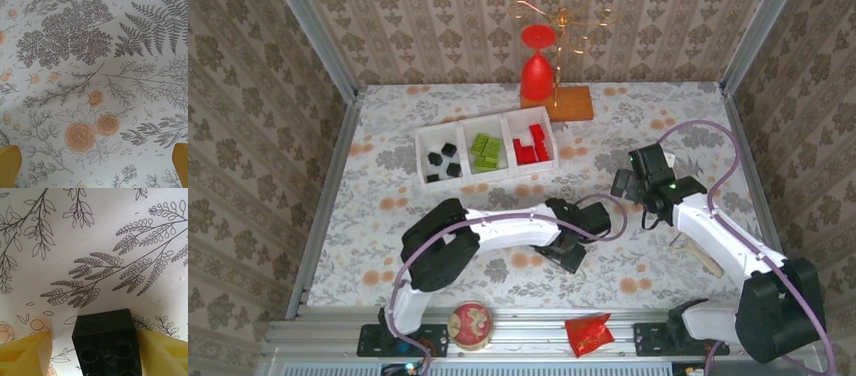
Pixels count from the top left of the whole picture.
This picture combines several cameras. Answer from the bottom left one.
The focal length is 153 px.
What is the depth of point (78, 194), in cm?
7.1
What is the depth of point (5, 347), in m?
0.073
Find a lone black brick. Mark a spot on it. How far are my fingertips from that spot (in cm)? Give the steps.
Where the fingertips would meet: pixel (94, 338), depth ≈ 9.4 cm
Lone black brick: pixel (104, 342), depth ≈ 7.4 cm
Ahead = object depth - fingertip depth = 7.4 - 9.4 = -2.0 cm
Right of the fingertips ≈ 0.4 cm
Down from the fingertips ≈ -0.5 cm
Distance = √(ahead² + right² + down²) = √((-2.0)² + 0.4² + (-0.5)²) = 2.1 cm
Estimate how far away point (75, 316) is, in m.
0.092
